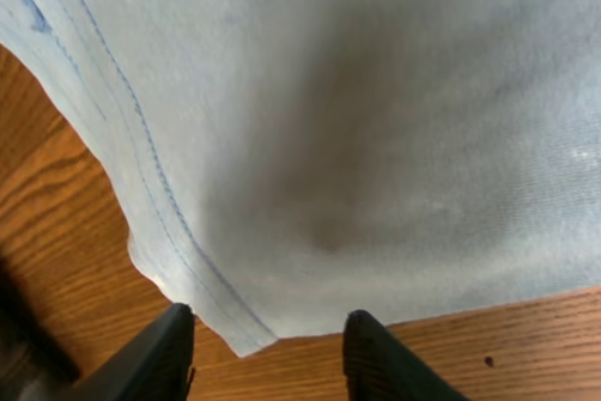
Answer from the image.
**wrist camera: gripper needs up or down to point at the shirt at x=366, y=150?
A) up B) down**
A

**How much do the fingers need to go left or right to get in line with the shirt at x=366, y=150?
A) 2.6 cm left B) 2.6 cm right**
B

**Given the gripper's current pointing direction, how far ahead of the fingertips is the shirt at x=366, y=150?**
2.6 cm

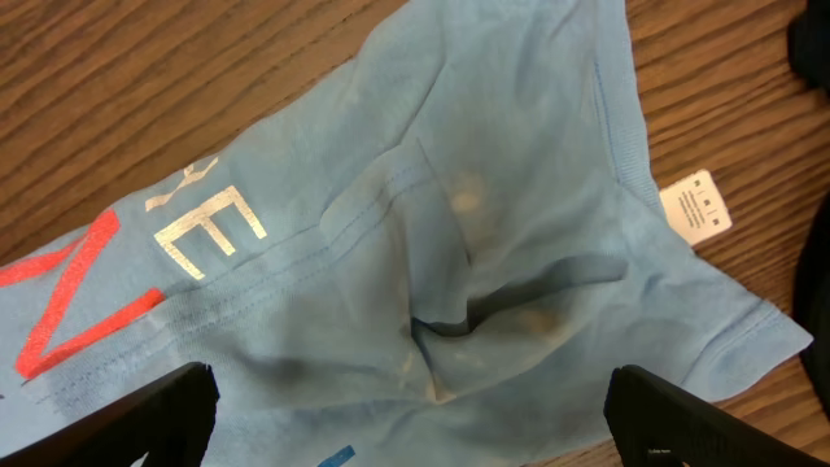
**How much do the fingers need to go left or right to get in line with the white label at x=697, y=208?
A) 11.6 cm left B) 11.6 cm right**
B

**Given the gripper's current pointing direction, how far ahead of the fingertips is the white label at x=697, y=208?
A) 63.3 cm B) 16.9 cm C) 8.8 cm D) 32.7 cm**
C

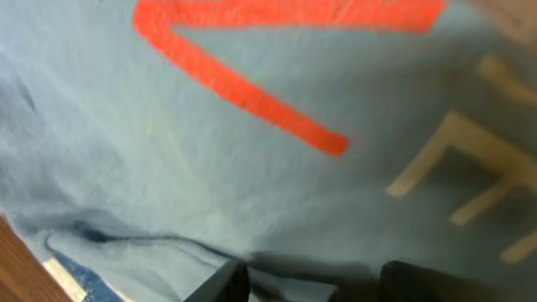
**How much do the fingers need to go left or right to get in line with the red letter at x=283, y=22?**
0.6 cm left

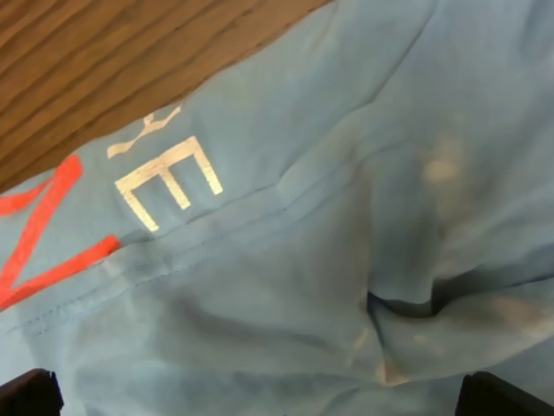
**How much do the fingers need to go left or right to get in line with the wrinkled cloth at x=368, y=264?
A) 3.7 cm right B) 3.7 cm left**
A

